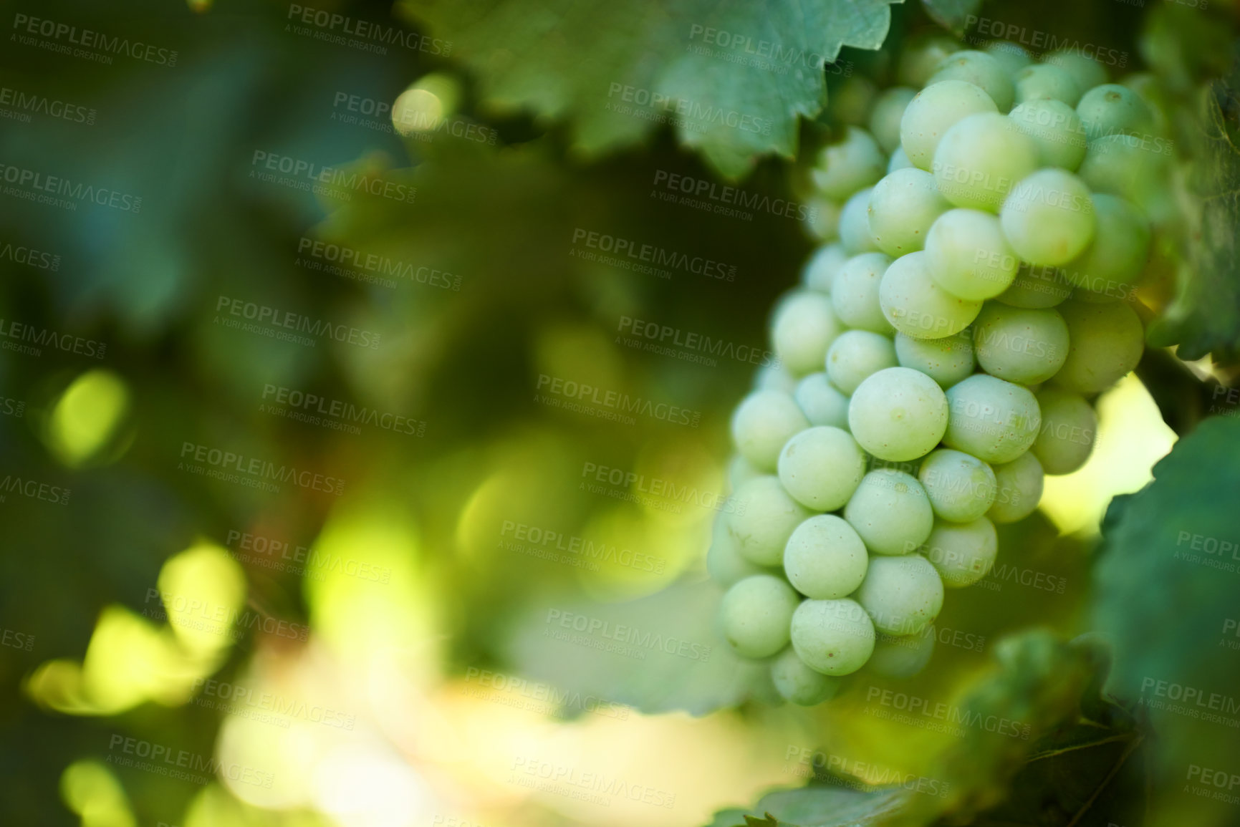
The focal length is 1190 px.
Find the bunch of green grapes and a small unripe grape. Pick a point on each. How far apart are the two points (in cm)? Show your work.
Bunch of green grapes: at (936, 355), depth ≈ 20.2 cm
Small unripe grape: at (982, 160), depth ≈ 18.4 cm
Difference in the image plane ≈ 2.9 cm
Depth difference = 20.2 - 18.4 = 1.8 cm
Straight-line distance = sqrt(difference in the image plane^2 + depth difference^2) = sqrt(2.9^2 + 1.8^2) = 3.4 cm
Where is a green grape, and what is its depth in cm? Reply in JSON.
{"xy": [1111, 252], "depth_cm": 18.3}
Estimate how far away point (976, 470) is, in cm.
20.1
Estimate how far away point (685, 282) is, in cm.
28.9
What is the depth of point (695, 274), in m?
0.287
